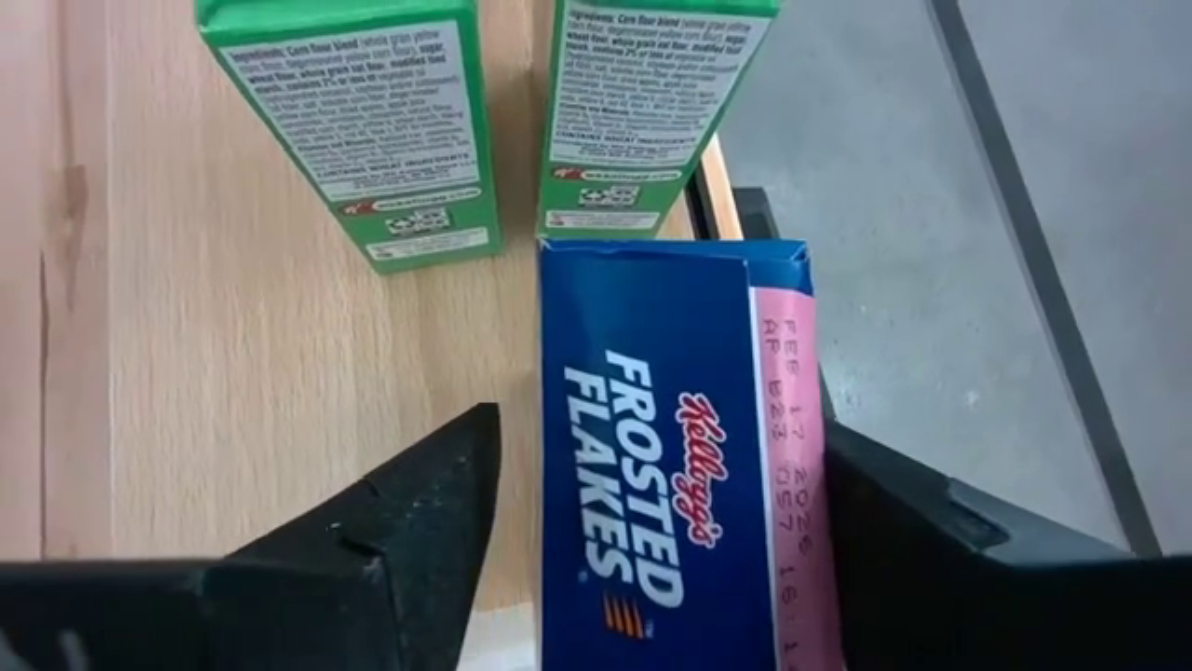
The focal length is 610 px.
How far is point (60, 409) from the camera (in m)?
0.316
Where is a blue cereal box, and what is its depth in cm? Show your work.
Position in the image: (690, 584)
Edges: (544, 455), (822, 455)
Size in the image = 822 - 544 = 278 px
Real size ~ 3.7 cm
Depth = focal length * real size / size in the image = 610 * 3.7 / 278 = 8.1 cm
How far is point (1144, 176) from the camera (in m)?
1.488
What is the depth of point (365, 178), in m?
0.140
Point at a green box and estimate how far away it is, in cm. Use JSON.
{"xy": [354, 71], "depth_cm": 10.4}
